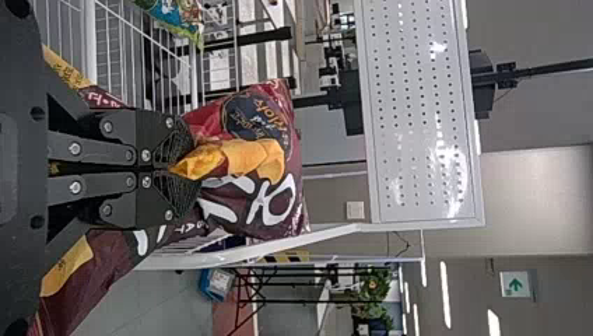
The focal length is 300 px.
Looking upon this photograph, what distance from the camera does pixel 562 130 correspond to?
225.3 centimetres

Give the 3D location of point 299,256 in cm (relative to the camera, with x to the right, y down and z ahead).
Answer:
(-0.8, 67.9, 228.6)

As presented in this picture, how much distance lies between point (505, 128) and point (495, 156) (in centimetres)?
76.1

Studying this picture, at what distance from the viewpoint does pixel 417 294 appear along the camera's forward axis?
3.093 m

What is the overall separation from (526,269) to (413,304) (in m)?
1.100

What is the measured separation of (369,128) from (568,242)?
2152 mm

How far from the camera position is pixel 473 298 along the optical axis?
2.933 meters

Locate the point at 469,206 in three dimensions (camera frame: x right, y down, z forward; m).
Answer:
(0.289, 0.068, 0.519)

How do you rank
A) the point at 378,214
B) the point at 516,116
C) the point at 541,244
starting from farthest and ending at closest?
the point at 516,116 → the point at 541,244 → the point at 378,214

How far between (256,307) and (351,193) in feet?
5.076

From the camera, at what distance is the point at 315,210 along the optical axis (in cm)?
227.9

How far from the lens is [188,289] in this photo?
6.834ft

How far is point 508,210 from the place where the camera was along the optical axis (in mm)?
2010

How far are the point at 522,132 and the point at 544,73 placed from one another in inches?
58.90

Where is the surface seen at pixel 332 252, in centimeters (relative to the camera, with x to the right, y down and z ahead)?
(22.7, 62.9, 222.2)

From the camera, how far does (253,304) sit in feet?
9.459

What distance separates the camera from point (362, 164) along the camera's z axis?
2.256m

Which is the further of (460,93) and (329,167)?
(329,167)

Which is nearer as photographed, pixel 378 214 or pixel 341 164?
pixel 378 214

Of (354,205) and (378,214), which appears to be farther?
(354,205)

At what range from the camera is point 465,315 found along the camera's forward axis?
294.9 centimetres

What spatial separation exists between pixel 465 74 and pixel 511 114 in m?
2.568

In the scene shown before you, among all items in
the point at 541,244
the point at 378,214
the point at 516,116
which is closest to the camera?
the point at 378,214
